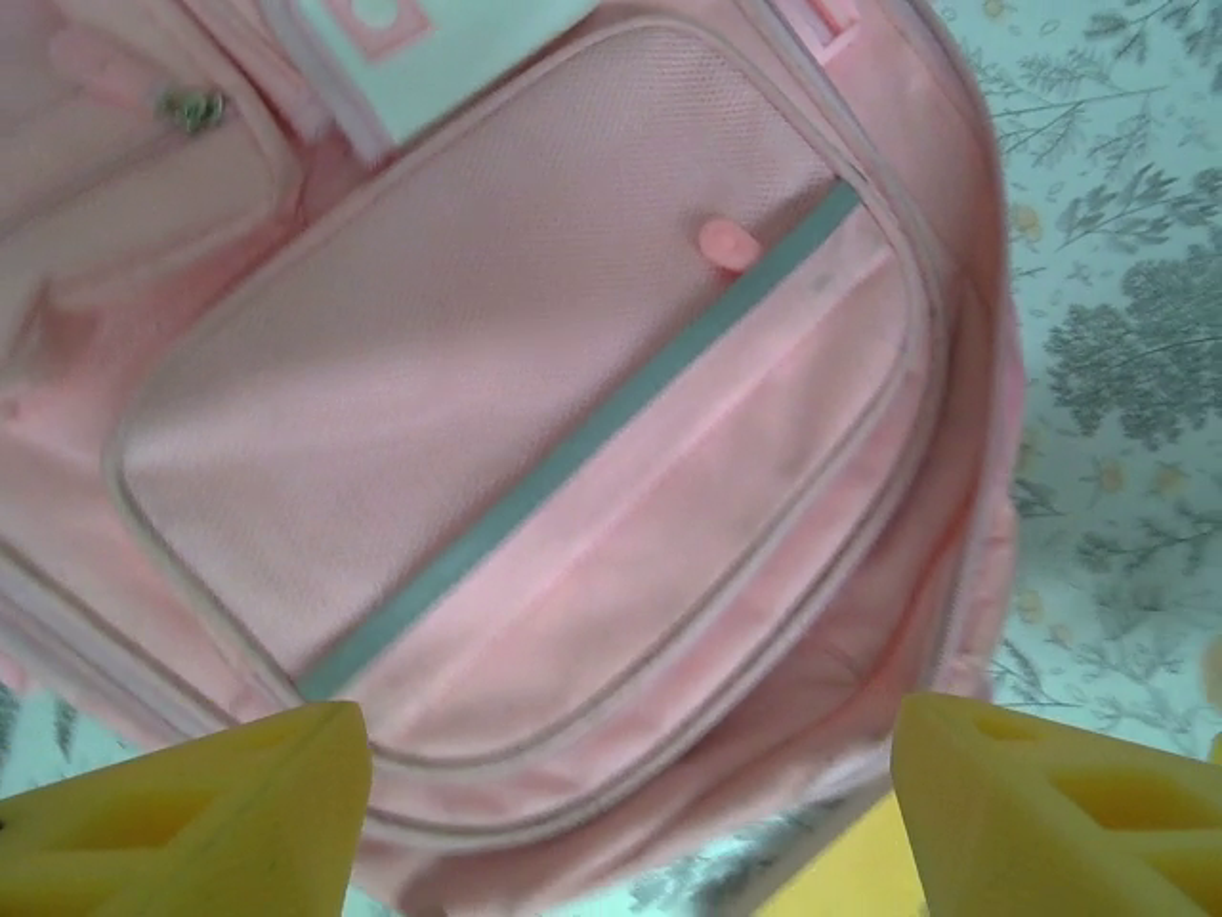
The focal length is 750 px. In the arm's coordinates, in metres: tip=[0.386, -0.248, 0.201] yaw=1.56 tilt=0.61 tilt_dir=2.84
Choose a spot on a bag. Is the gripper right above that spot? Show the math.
Bag: pixel (545, 402)
Going straight down, the gripper lands at: (552, 642)
Offset right in the image ≈ -0.003 m
Offset up in the image ≈ 0.061 m
Image right, in the arm's axes = (cos(yaw), sin(yaw)) = (cos(1.56), sin(1.56)) = (0.011, 1.000)
Image up, in the arm's axes = (-sin(yaw), cos(yaw)) = (-1.000, 0.011)
Move = offset right * image right + offset up * image up = -0.003 * (0.011, 1.000) + 0.061 * (-1.000, 0.011) = (-0.061, -0.002) m
New position = tip + move = (0.386, -0.248) + (-0.061, -0.002) = (0.325, -0.250) m
Length of the move = sqrt((-0.061)^2 + (-0.002)^2) = 0.061 m
Lined up (within 0.02 m)? 0.061 >= 0.02, so no
